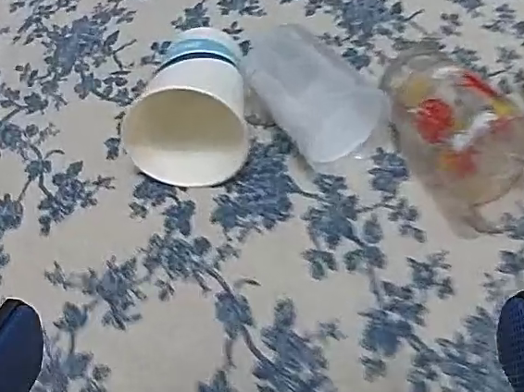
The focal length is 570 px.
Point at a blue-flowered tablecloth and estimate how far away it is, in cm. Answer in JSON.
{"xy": [273, 346], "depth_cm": 25.9}
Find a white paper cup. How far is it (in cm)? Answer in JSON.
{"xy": [191, 119], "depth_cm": 30.5}
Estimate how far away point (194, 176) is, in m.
0.326
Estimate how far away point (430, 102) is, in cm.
30.0
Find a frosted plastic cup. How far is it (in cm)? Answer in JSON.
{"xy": [317, 105], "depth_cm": 32.7}
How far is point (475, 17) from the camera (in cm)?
44.1
